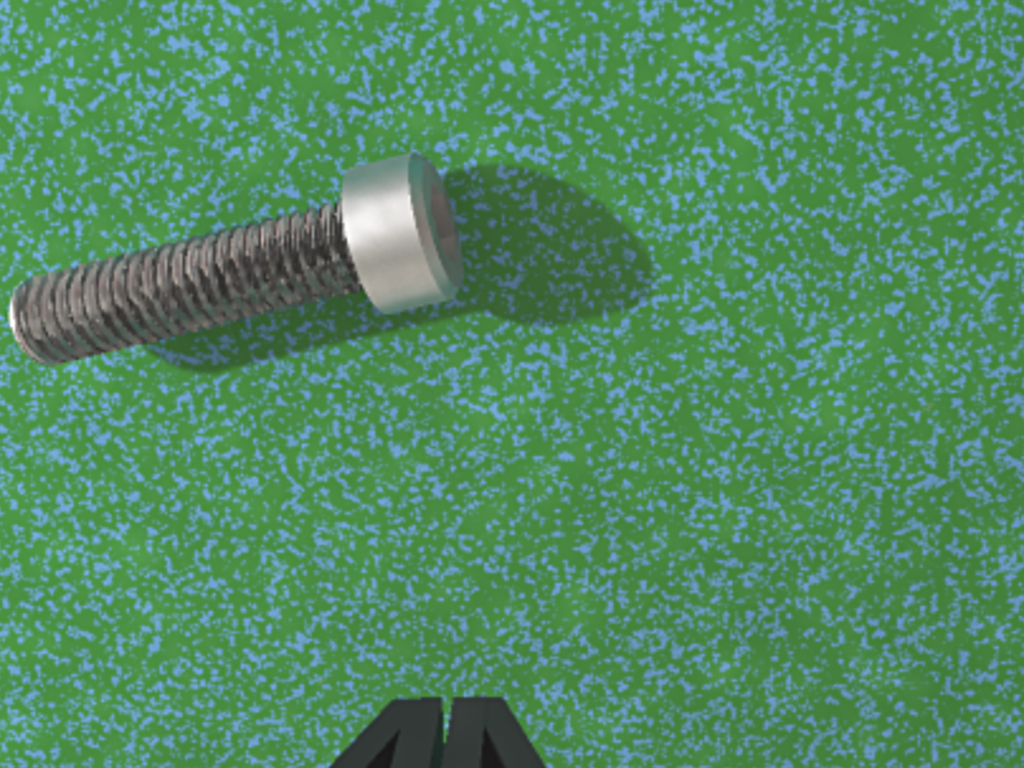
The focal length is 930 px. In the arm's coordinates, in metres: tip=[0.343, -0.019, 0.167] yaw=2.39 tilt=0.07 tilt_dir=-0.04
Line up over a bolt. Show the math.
Bolt: at (254, 269)
Going straight down, the gripper lands at: (529, 331)
Offset right in the image ≈ -0.052 m
Offset up in the image ≈ 0.021 m
Image right, in the arm's axes = (cos(yaw), sin(yaw)) = (cos(2.39), sin(2.39)) = (-0.731, 0.683)
Image up, in the arm's axes = (-sin(yaw), cos(yaw)) = (-0.683, -0.731)
Move = offset right · image right + offset up · image up = -0.052 · (-0.731, 0.683) + 0.021 · (-0.683, -0.731) = (0.024, -0.051) m
New position = tip + move = (0.343, -0.019) + (0.024, -0.051) = (0.367, -0.070) m
Length of the move = √(0.024² + (-0.051)²) = 0.056 m
Lined up before the move (within 0.02 m)? 0.056 ≥ 0.02, so no
